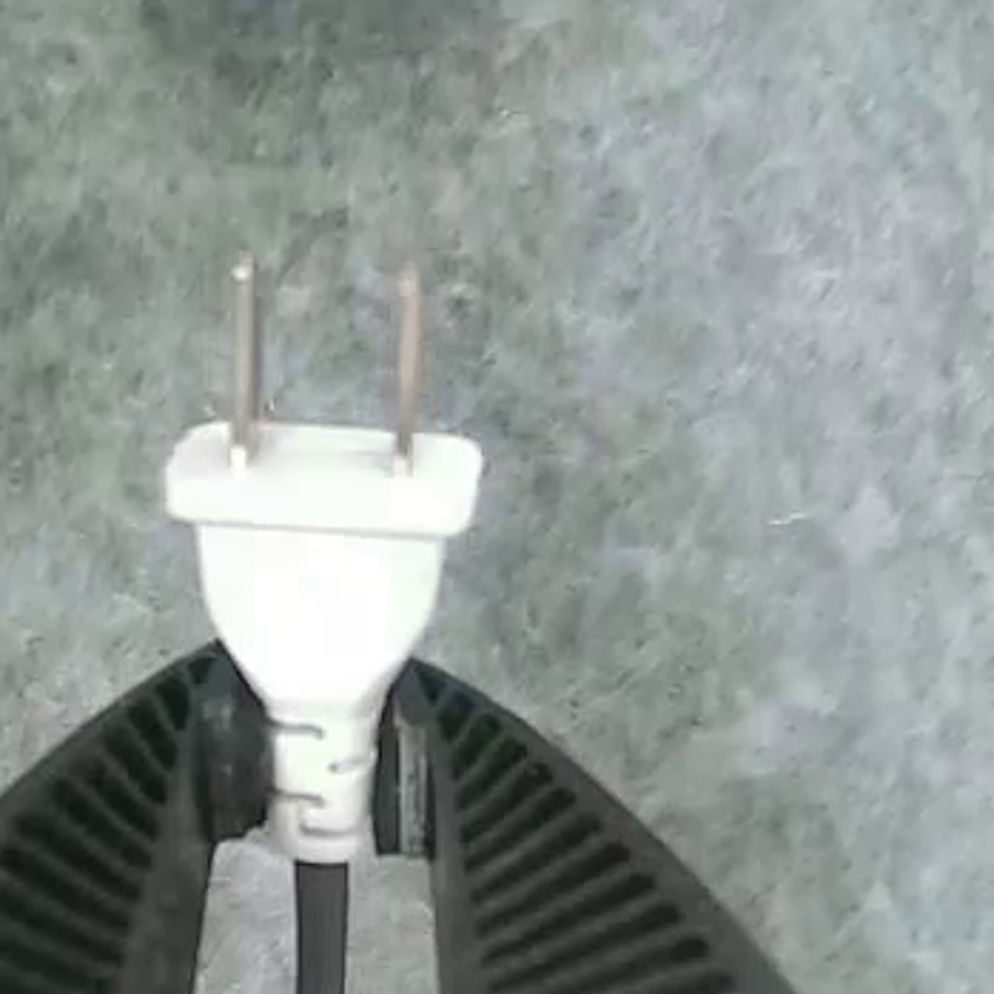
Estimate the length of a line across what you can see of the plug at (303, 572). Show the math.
Physical size ≈ 2.2 cm
Edge pixels: (196, 536), (431, 615)
Size in pixels = √((431 − 196)² + (615 − 536)²) = 248 px
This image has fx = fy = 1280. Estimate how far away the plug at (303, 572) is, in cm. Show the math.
Depth = focal length × physical size ÷ size in pixels = 1280 × 2.2 ÷ 248 = 11.4 cm
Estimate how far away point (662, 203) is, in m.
0.22
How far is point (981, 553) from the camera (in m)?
0.24
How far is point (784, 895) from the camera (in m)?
0.23
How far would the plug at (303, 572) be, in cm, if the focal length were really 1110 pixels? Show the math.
Depth = focal length × physical size ÷ size in pixels = 1110 × 2.2 ÷ 248 = 9.8 cm
